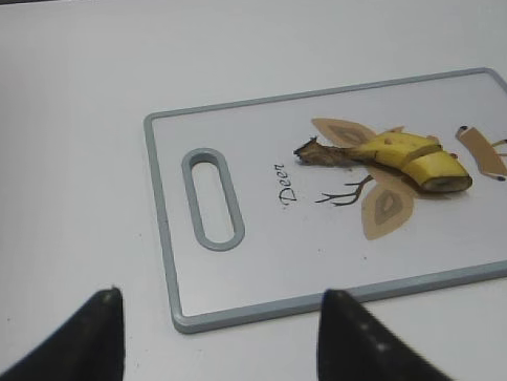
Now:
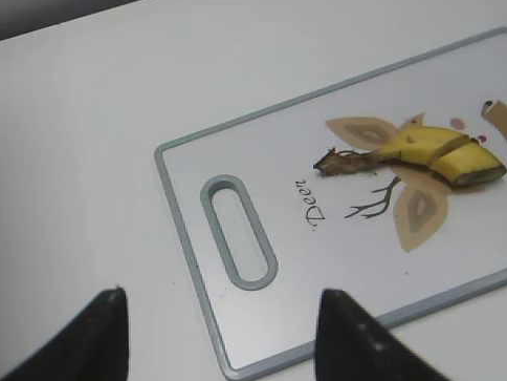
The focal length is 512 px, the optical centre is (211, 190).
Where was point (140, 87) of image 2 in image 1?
[141, 63]
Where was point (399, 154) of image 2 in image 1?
[375, 154]
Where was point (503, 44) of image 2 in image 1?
[483, 82]
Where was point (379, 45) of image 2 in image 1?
[371, 66]
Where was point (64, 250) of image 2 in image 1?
[37, 189]
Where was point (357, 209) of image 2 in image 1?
[328, 197]
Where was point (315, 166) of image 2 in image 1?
[296, 152]
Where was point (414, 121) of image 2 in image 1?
[393, 131]
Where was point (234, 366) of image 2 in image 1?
[184, 314]
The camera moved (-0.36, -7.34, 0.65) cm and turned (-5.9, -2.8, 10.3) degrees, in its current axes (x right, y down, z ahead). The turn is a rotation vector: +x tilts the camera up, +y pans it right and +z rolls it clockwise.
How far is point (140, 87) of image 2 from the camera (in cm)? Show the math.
Match in image 1: (141, 63)
Lens distortion: small
Without the rotation = (141, 63) rotated by (5.9, 2.8, -10.3) degrees = (138, 20)
Disparity in y = 20 - 87 = -67 px
Pixels from centre = 20 - 190 = -170 px
Depth = (focal length * move down - pixels from centre * move ahead) / disparity = (512 * (-7.34) - (-170) * 0.65) / (-67) = (-3758.08 - (-110.5)) / (-67) = -3647.58 / (-67) = 54.4 cm
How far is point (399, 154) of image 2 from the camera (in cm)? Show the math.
Match in image 1: (375, 154)
Lens distortion: small
Without the rotation = (375, 154) rotated by (5.9, 2.8, -10.3) degrees = (392, 67)
Disparity in y = 67 - 154 = -87 px
Pixels from centre = 67 - 190 = -123 px
Depth = (focal length * move down - pixels from centre * move ahead) / disparity = (512 * (-7.34) - (-123) * 0.65) / (-87) = (-3758.08 - (-79.95)) / (-87) = -3678.13 / (-87) = 42.3 cm
